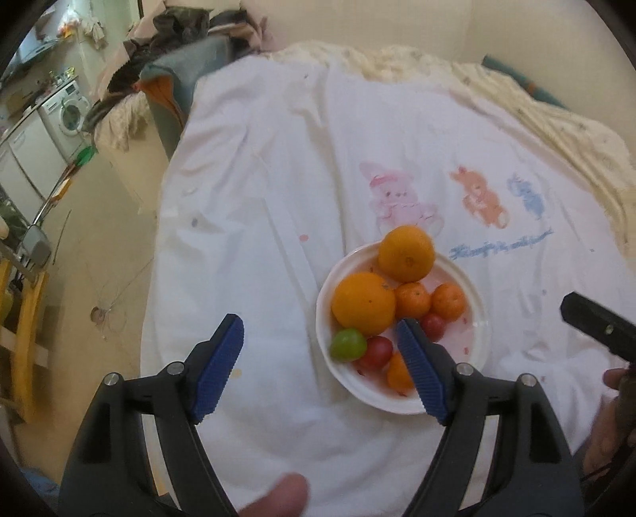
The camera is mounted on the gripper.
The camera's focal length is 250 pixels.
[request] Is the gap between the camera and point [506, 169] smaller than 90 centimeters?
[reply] yes
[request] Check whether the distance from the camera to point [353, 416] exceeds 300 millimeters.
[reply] no
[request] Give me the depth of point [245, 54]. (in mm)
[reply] 600 millimeters
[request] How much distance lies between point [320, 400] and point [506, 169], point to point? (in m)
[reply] 0.576 meters
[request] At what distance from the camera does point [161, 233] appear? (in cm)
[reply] 29.3 centimeters
